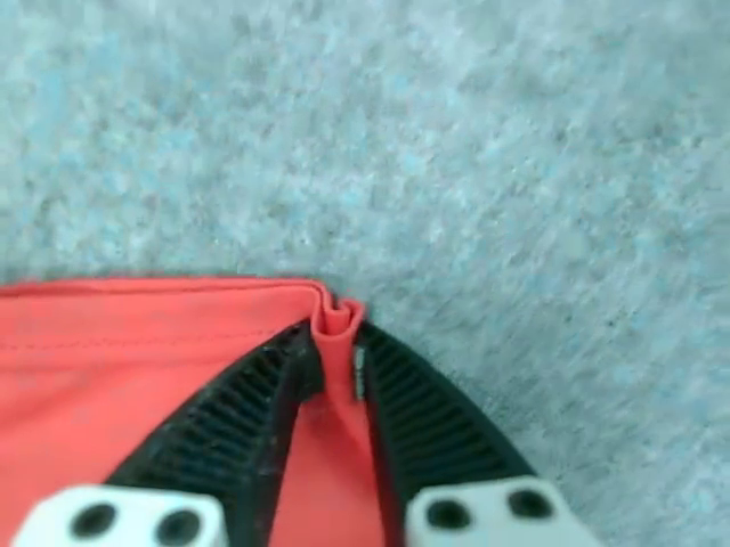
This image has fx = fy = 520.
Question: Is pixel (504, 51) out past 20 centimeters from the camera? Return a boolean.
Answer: False

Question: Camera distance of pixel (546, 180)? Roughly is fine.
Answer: 12 centimeters.

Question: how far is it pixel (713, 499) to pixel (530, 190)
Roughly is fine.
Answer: 11 centimeters.

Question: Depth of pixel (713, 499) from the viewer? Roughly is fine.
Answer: 15 centimeters.

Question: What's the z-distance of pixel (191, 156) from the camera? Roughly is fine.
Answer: 12 centimeters.

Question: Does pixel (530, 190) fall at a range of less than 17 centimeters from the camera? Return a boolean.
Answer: True

